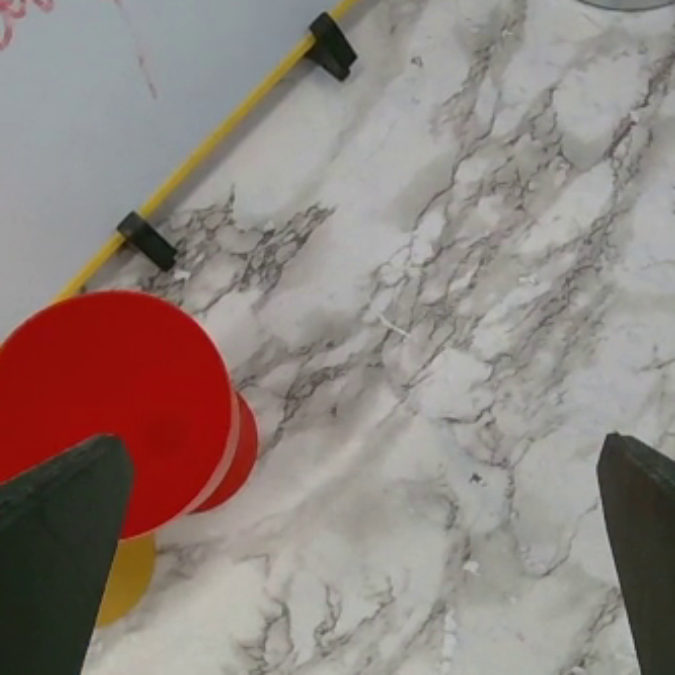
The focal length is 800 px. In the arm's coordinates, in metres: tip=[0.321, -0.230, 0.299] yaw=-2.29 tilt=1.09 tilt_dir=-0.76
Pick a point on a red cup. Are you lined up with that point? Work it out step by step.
Red cup: pixel (120, 363)
Where the gripper would land if lowered straight down: (347, 499)
Error right in the image ≈ -0.079 m
Error up in the image ≈ 0.040 m
Image right, in the arm's axes = (cos(yaw), sin(yaw)) = (cos(-2.29), sin(-2.29)) = (-0.659, -0.752)
Image up, in the arm's axes = (-sin(yaw), cos(yaw)) = (0.752, -0.659)
Move = error right · image right + error up · image up = -0.079 · (-0.659, -0.752) + 0.040 · (0.752, -0.659) = (0.082, 0.033) m
New position = tip + move = (0.321, -0.230) + (0.082, 0.033) = (0.403, -0.197) m
Distance to move = √(0.082² + 0.033²) = 0.088 m
Lined up (within 0.02 m)? 0.088 ≥ 0.02, so no
